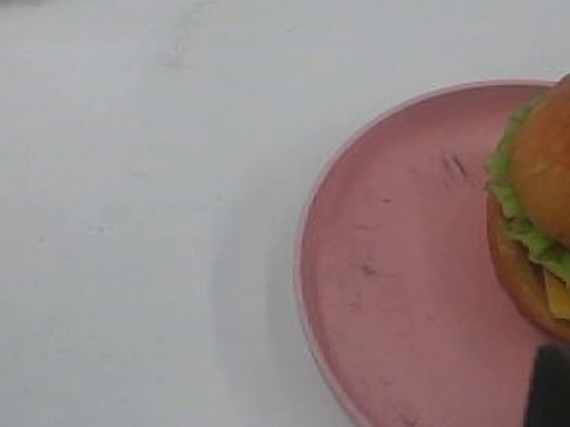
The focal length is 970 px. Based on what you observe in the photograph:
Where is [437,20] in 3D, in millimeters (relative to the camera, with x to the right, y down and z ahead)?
(81, -103, 519)

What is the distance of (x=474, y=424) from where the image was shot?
1.223ft

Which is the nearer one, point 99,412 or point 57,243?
point 99,412

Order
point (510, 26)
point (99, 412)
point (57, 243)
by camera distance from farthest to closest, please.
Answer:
point (510, 26), point (57, 243), point (99, 412)

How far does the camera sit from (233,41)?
507mm

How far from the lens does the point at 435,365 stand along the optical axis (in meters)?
0.39

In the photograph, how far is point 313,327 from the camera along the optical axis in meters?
0.38

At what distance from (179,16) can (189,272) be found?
0.17m

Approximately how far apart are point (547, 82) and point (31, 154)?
245 millimetres

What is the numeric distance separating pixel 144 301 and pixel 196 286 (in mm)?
23

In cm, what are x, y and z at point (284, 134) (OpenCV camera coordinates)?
(0.0, -3.8, 46.7)

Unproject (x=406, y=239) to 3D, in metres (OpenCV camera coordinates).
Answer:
(0.052, 0.011, 0.424)

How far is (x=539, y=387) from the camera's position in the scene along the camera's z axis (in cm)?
11.8

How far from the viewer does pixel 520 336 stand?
396 millimetres

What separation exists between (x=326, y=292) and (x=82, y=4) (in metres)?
0.23

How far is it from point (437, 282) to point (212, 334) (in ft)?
0.32

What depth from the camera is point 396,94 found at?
48.5 centimetres

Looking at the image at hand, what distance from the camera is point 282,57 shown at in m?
0.50

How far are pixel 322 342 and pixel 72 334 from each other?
0.337 feet

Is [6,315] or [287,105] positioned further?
[287,105]

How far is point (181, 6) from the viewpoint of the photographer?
52.2 cm

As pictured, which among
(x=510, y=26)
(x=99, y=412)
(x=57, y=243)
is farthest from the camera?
(x=510, y=26)

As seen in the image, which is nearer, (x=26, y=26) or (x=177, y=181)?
(x=177, y=181)
